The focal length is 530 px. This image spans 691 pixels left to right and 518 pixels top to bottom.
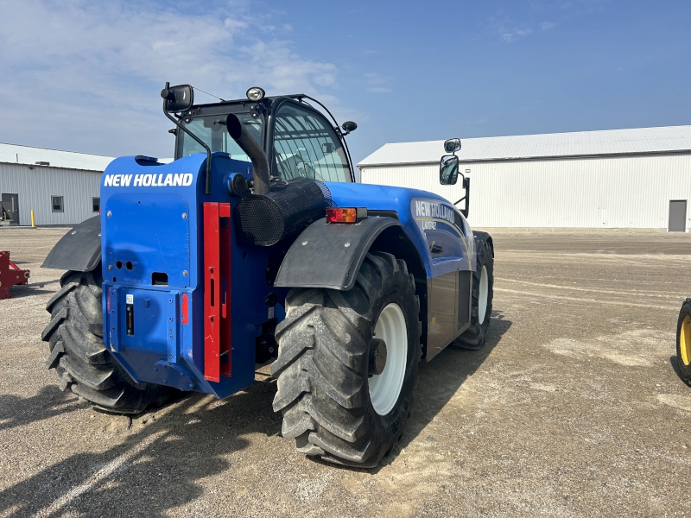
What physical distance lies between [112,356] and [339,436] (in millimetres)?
1577

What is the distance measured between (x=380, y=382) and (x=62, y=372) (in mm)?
2124

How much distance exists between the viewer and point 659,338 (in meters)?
6.26

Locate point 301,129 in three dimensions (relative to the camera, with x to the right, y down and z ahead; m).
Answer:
(-0.36, -1.05, 4.30)

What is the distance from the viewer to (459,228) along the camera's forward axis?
5.04 m

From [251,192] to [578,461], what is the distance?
250cm

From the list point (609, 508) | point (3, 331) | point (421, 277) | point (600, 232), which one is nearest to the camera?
point (609, 508)

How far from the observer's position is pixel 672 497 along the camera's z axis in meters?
2.72

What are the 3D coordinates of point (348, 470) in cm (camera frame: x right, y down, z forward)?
(2, 120, 299)

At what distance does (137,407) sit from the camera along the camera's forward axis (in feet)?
12.0

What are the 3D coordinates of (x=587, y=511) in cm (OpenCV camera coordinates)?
(119, 124, 259)

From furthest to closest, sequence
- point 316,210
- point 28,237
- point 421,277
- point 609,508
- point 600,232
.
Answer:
point 600,232, point 28,237, point 421,277, point 316,210, point 609,508

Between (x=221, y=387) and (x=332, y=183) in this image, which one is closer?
(x=221, y=387)

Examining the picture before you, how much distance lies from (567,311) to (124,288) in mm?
6893

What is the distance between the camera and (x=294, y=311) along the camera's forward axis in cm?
284

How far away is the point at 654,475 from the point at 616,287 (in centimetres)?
851

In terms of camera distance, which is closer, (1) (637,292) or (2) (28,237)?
(1) (637,292)

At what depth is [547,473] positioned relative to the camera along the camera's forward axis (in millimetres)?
2980

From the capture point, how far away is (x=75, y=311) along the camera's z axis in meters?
3.36

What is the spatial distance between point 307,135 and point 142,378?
2312mm

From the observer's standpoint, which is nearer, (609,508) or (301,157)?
(609,508)

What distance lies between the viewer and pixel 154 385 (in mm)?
3730

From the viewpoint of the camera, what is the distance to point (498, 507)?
8.61 feet
